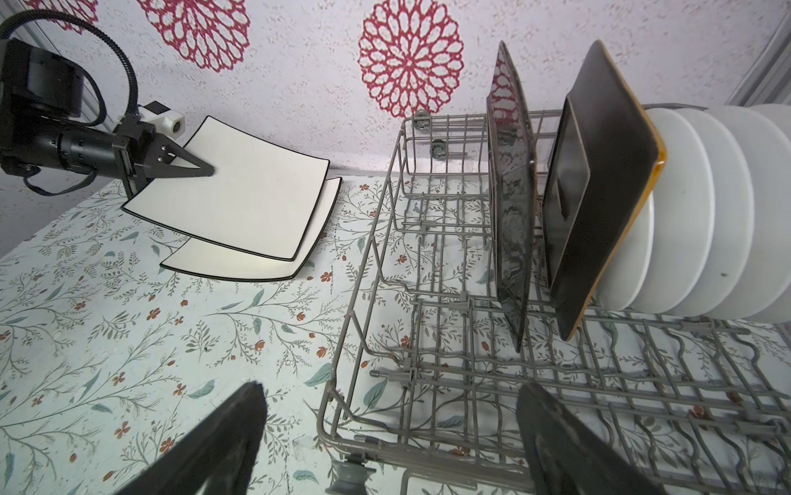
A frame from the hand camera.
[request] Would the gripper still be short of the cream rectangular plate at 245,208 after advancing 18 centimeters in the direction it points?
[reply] Yes
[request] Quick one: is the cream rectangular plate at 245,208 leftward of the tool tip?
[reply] Yes
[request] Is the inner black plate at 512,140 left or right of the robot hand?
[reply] Right
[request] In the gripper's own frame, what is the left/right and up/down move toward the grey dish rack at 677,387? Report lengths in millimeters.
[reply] 253 millimeters to the right, 130 millimeters down
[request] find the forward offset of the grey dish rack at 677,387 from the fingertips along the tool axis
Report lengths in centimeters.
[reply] 9.9 centimeters
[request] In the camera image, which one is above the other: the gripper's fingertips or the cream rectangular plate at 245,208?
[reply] The cream rectangular plate at 245,208
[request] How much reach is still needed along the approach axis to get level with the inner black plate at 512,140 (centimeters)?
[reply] 11.6 centimeters
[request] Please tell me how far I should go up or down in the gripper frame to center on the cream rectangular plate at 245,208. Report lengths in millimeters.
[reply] 64 millimeters down
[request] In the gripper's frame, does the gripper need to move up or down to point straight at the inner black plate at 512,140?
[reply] Up
